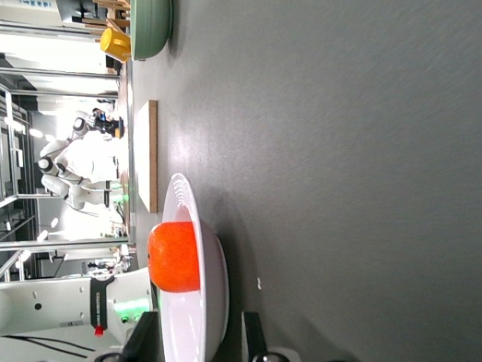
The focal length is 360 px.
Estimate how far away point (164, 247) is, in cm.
29.8
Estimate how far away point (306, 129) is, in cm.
17.8
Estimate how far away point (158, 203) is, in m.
0.72
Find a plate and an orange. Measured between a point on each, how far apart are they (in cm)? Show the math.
Plate: pixel (203, 326), depth ≈ 24.7 cm
Orange: pixel (173, 268), depth ≈ 29.5 cm
Gap in the image plane ≈ 4.2 cm
Depth gap = 29.5 - 24.7 = 4.8 cm
Straight-line distance = √(gap in the image plane² + depth gap²) = √(4.2² + 4.8²) = 6.4 cm
